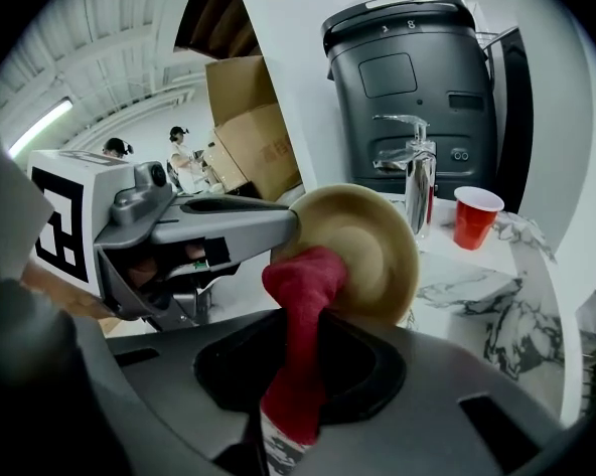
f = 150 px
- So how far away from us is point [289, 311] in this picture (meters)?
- 0.095 m.
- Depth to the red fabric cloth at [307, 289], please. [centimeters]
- 9.8 cm.
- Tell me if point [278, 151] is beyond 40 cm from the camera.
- Yes.
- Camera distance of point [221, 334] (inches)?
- 2.3 in.
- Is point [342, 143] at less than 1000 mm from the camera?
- Yes.
